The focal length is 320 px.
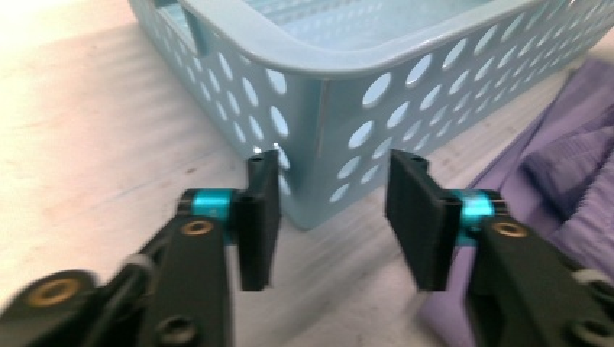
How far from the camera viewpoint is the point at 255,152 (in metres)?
0.111

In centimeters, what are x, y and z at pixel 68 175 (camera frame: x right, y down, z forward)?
(-10.3, 0.1, 13.5)

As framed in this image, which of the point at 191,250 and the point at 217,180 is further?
the point at 217,180

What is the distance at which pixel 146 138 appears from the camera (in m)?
0.150

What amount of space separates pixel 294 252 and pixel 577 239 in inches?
3.87

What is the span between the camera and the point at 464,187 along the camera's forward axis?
0.482 feet

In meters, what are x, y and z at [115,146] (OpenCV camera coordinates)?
(-0.090, -0.013, 0.146)

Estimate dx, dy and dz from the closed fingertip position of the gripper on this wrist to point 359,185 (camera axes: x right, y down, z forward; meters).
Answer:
(0.009, 0.002, 0.001)

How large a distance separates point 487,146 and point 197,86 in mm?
149

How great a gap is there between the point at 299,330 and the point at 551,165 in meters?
0.126

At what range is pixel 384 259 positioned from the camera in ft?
0.402

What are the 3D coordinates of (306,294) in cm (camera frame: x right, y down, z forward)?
(0.0, 4.3, 11.2)

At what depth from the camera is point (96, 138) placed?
0.486ft

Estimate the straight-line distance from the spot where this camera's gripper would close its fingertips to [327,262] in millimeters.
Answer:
33

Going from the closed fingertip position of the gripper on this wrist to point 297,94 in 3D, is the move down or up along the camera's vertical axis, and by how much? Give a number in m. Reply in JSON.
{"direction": "up", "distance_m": 0.019}

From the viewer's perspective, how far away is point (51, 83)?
0.169m

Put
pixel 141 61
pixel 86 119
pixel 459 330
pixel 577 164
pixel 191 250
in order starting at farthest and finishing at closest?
pixel 141 61 → pixel 86 119 → pixel 577 164 → pixel 459 330 → pixel 191 250

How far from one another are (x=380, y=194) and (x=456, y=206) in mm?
66

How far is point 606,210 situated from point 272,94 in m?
0.126

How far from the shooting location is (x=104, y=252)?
0.116 metres

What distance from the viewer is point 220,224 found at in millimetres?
68

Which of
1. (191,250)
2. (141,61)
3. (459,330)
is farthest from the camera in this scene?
(141,61)

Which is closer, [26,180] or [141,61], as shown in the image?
[26,180]

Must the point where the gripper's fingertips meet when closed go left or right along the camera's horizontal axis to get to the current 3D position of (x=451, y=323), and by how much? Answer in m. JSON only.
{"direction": "right", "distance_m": 0.039}

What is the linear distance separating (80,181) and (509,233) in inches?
6.10

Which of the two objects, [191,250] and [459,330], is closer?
[191,250]

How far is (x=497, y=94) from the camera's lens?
159 mm
